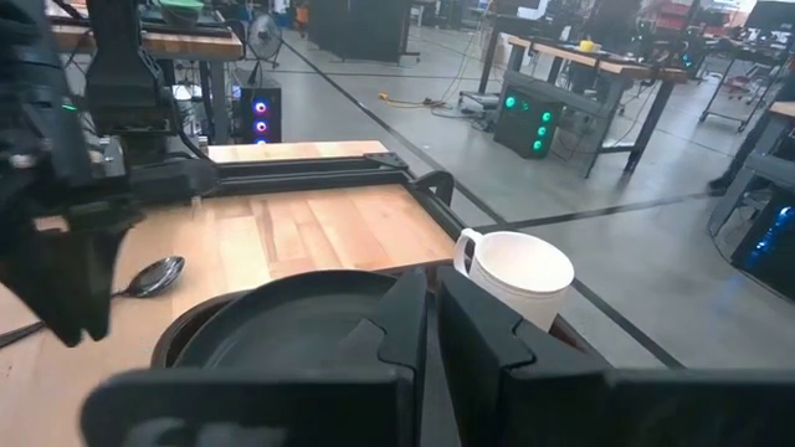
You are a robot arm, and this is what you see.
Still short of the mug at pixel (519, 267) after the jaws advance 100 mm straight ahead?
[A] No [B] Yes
[B] Yes
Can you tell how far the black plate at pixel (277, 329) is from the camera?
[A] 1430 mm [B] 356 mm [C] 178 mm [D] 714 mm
[B] 356 mm
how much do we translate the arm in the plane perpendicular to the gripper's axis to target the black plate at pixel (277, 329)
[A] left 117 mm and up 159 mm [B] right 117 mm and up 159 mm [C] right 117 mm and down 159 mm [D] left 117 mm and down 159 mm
[D] left 117 mm and down 159 mm
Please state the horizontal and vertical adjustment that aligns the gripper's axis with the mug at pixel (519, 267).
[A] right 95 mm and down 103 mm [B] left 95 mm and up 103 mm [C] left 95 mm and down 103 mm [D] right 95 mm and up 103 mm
[A] right 95 mm and down 103 mm
